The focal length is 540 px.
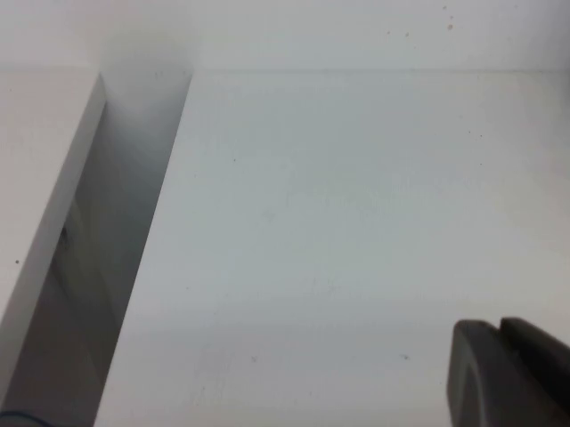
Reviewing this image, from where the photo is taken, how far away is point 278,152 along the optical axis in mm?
452

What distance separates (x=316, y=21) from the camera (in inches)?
21.28

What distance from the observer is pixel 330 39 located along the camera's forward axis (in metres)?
0.551

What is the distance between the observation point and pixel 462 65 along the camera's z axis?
1.881ft

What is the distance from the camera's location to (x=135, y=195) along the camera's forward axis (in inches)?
26.15

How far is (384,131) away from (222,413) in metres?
0.300

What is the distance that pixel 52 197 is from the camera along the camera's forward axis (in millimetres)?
443

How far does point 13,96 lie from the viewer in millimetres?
564

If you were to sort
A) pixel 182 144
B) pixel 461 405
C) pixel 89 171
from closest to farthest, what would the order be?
pixel 461 405 → pixel 182 144 → pixel 89 171

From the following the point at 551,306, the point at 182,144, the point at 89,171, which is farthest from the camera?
the point at 89,171

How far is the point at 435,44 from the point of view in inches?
22.01

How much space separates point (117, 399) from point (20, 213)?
0.701 ft

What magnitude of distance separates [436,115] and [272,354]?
12.15 inches

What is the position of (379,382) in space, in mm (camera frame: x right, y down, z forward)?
(52, 85, 284)

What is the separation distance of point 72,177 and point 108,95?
0.455 feet

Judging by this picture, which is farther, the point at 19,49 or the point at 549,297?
the point at 19,49

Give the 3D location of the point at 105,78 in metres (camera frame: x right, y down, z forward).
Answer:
(-0.186, -0.150, 0.572)

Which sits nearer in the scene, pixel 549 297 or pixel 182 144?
pixel 549 297

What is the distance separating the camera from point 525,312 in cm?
32.2

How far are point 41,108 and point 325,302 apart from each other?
384 mm

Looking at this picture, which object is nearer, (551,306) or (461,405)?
(461,405)

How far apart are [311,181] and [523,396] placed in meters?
0.346

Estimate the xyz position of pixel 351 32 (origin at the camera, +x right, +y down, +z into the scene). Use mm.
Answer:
(71, -191, 548)
